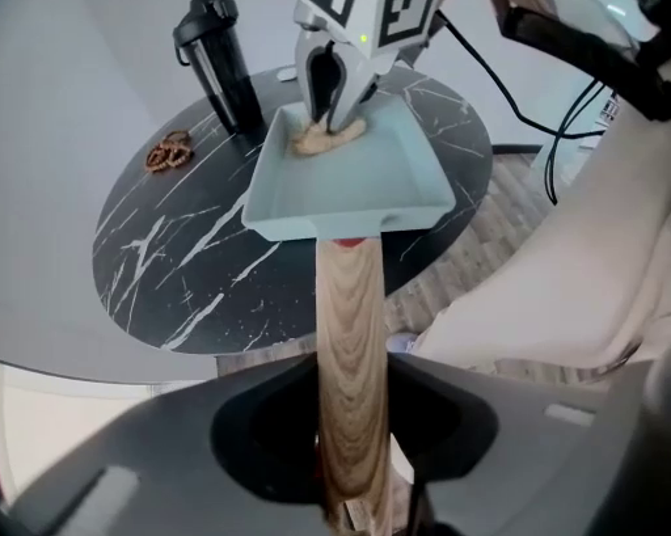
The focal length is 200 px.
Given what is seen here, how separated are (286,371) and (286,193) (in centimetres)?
16.9

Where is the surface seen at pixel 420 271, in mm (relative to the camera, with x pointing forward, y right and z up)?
(145, 65, -4)

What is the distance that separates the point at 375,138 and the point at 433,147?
0.07 metres

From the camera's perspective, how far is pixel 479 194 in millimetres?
166

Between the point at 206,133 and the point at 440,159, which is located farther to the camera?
the point at 206,133

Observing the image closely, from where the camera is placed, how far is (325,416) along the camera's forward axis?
0.270 feet

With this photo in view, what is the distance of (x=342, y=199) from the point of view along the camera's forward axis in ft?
0.58

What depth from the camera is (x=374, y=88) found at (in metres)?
0.15

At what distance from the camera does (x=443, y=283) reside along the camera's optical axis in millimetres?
808

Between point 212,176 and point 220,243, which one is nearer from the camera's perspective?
point 220,243

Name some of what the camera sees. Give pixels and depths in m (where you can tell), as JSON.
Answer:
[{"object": "black lidded tumbler", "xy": [222, 46]}, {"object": "scrubber", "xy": [325, 139], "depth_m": 0.204}, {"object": "wooden handle", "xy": [351, 355], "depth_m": 0.091}]

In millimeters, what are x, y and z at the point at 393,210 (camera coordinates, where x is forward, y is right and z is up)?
(127, 39, 39)

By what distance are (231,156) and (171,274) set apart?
0.593ft

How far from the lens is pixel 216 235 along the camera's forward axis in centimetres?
18.7

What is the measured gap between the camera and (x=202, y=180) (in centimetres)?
23.2

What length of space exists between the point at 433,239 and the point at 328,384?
0.443 feet

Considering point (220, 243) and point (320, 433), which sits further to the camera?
point (220, 243)

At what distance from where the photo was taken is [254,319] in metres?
0.15
